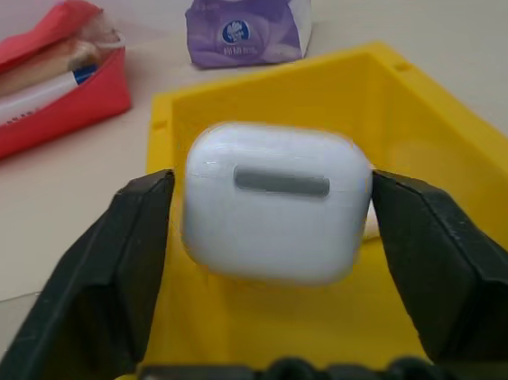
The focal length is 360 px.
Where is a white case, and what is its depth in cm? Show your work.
Location: (275, 200)
Edge pixels: (185, 193), (367, 212)
Size in the image = √((367 − 185)² + (212 − 193)²) = 183 px
Real size ≈ 5.0 cm
Depth = focal length × real size ÷ size in the image = 360 × 5.0 ÷ 183 = 9.8 cm
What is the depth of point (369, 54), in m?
0.171
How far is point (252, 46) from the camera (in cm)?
34.6
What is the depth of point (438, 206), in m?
0.073
